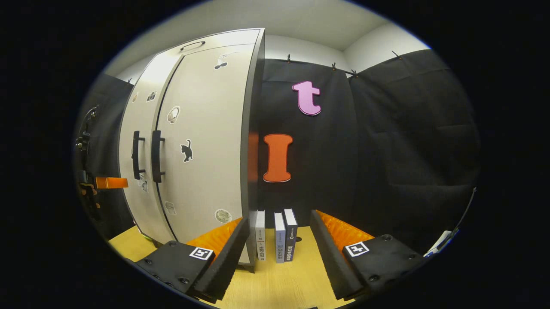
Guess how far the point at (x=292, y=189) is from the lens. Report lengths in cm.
77.7cm

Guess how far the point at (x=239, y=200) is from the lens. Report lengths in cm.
29.1cm

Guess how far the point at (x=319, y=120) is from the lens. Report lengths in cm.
77.5cm

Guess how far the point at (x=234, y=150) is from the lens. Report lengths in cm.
28.4cm

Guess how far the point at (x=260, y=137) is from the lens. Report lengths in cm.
75.2cm

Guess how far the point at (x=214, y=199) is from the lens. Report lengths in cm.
28.5cm

